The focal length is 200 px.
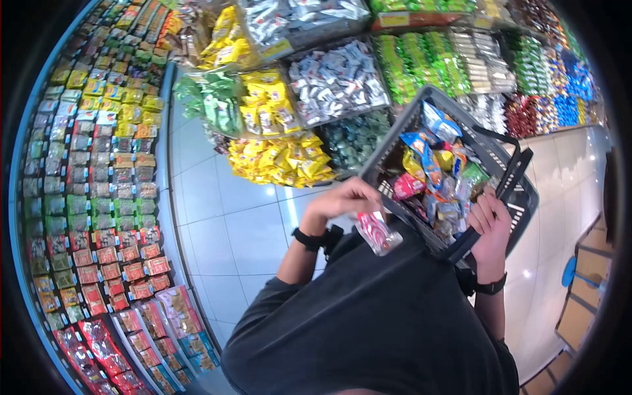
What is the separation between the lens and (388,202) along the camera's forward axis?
0.464 meters

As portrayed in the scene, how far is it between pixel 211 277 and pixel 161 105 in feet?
7.123

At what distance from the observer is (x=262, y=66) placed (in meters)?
0.551

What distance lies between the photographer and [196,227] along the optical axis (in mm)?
1864

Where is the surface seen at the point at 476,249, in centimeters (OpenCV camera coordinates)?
(29.6, 9.1, 26.2)

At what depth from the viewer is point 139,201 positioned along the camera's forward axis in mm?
1510

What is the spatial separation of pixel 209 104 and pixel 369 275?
784mm

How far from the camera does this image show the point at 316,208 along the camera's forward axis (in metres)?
0.379

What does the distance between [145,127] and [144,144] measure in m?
0.206

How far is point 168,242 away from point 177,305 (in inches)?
28.19

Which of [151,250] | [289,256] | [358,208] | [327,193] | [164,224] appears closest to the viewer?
[358,208]

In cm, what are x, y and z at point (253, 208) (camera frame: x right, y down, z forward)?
(-47.8, 9.2, 168.1)

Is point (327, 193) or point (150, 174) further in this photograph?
point (150, 174)

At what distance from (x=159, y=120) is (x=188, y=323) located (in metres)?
2.387

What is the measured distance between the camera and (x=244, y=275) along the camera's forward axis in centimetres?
172.3

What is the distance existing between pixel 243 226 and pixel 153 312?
1343 millimetres

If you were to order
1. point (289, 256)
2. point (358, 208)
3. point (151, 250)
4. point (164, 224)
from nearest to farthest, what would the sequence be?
point (358, 208)
point (289, 256)
point (151, 250)
point (164, 224)

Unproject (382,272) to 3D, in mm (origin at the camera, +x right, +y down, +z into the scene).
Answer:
(117, 120, 296)

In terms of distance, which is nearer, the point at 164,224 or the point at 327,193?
the point at 327,193

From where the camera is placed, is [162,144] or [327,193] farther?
[162,144]

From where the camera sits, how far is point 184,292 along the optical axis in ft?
5.677

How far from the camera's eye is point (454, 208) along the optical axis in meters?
0.445

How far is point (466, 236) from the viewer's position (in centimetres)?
27.6
